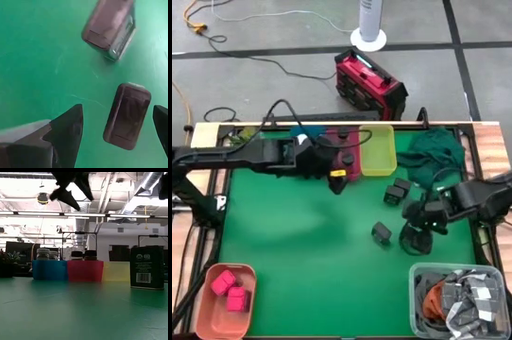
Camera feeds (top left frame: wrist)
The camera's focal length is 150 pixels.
Q1. Tell me the gap between the fingertips and the black cube-like box near 127,114.
A1. 2.7 centimetres

